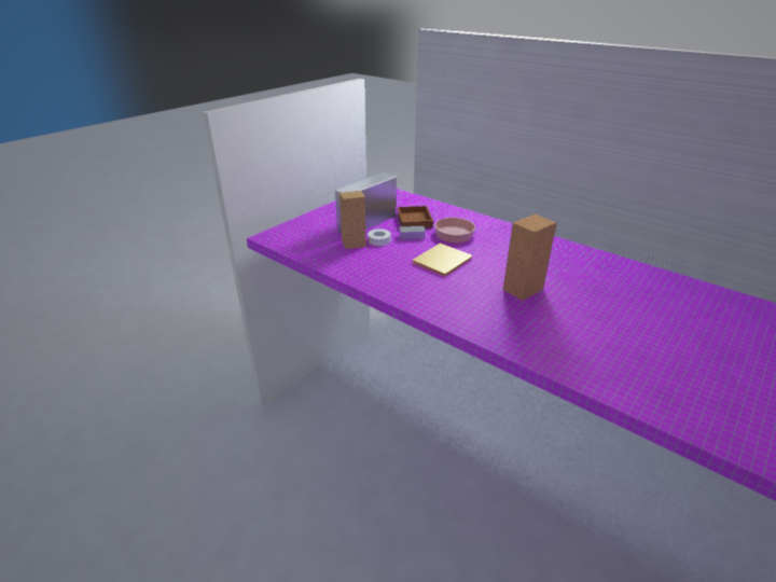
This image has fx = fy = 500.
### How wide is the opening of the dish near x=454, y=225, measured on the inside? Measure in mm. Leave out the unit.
100

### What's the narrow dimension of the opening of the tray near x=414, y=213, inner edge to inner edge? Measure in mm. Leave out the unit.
75

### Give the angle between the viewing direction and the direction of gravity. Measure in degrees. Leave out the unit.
57

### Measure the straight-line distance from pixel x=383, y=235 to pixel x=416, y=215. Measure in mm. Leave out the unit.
163

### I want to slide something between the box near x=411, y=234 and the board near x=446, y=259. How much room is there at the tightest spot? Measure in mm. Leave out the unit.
54

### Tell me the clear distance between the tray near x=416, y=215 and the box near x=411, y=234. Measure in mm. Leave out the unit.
32

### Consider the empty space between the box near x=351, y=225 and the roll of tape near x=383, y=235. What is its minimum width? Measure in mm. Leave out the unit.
12

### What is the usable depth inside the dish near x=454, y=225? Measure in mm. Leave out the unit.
21

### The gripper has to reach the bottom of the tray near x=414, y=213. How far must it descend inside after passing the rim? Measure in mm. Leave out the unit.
17

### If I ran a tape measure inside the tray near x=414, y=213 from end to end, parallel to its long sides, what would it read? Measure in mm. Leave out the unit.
93

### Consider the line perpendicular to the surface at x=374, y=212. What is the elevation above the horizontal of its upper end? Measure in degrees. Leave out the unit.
0

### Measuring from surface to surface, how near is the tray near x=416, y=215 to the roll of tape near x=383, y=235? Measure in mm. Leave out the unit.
59

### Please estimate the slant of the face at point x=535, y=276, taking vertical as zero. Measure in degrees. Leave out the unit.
0

